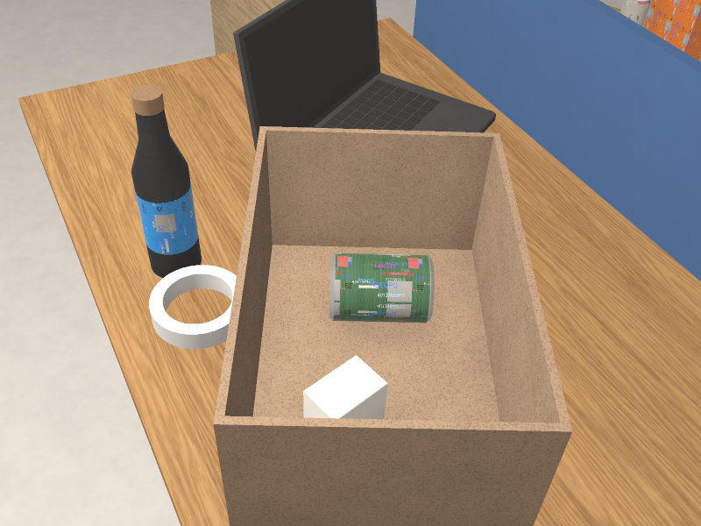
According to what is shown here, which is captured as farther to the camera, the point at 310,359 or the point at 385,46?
the point at 385,46

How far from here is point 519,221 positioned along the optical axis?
0.718 meters

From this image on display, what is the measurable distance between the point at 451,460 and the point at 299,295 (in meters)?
0.341

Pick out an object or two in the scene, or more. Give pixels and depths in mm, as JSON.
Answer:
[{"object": "bottle", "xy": [163, 188], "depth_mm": 792}, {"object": "box", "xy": [347, 394], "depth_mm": 697}, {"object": "can", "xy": [381, 287], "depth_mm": 793}]

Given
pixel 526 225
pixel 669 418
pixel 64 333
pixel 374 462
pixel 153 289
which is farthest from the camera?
pixel 64 333

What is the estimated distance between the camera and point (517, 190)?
1027mm

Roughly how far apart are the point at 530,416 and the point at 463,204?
316 mm

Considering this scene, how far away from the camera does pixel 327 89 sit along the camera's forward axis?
110.1 cm

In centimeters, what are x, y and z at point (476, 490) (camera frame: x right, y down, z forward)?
(10.1, 18.3, 60.8)

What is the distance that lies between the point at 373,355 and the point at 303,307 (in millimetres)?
103

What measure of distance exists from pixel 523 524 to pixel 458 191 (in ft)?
1.244

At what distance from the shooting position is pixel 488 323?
0.821 meters

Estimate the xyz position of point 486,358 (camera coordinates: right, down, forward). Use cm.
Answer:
(14.6, 10.2, 81.1)

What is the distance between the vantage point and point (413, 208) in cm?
88.8

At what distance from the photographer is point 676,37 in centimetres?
180.0

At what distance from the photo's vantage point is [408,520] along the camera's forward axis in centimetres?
64.2

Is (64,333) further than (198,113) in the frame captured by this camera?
Yes

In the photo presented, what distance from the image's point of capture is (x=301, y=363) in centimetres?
79.8
